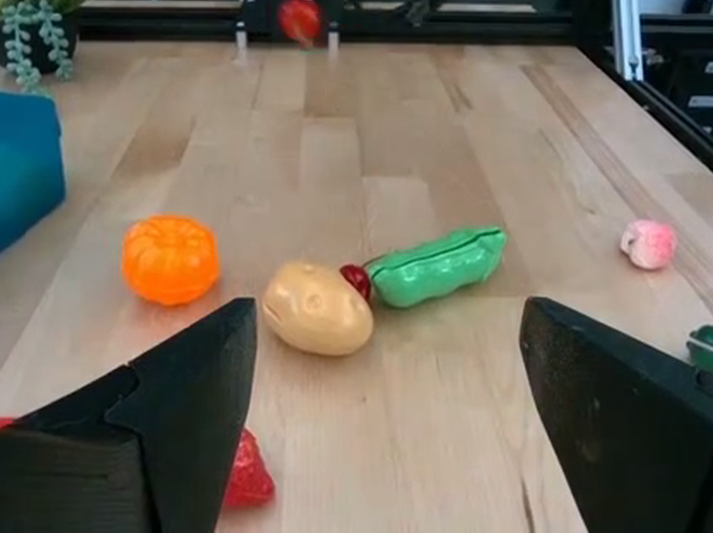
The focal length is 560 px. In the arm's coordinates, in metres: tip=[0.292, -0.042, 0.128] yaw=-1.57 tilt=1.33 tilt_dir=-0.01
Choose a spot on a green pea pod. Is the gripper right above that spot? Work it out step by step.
Green pea pod: at (419, 274)
Spot straight below the gripper: below the image
Error right in the image ≈ 0.040 m
Error up in the image ≈ 0.149 m
Image right, in the arm's axes = (cos(yaw), sin(yaw)) = (cos(-1.57), sin(-1.57)) = (0.001, -1.000)
Image up, in the arm's axes = (-sin(yaw), cos(yaw)) = (1.000, 0.001)
Move = error right × image right + error up × image up = 0.040 × (0.001, -1.000) + 0.149 × (1.000, 0.001) = (0.149, -0.040) m
Goal = tip + move = (0.292, -0.042) + (0.149, -0.040) = (0.441, -0.082) m
Length of the move = √(0.149² + (-0.040)²) = 0.154 m
Lined up (within 0.02 m)? 0.154 ≥ 0.02, so no
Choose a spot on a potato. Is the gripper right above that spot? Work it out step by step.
Potato: at (317, 313)
Spot straight below the gripper: below the image
Error right in the image ≈ -0.013 m
Error up in the image ≈ 0.116 m
Image right, in the arm's axes = (cos(yaw), sin(yaw)) = (cos(-1.57), sin(-1.57)) = (0.001, -1.000)
Image up, in the arm's axes = (-sin(yaw), cos(yaw)) = (1.000, 0.001)
Move = error right × image right + error up × image up = -0.013 × (0.001, -1.000) + 0.116 × (1.000, 0.001) = (0.116, 0.013) m
Goal = tip + move = (0.292, -0.042) + (0.116, 0.013) = (0.408, -0.029) m
Length of the move = √(0.116² + 0.013²) = 0.117 m
Lined up (within 0.02 m)? 0.117 ≥ 0.02, so no
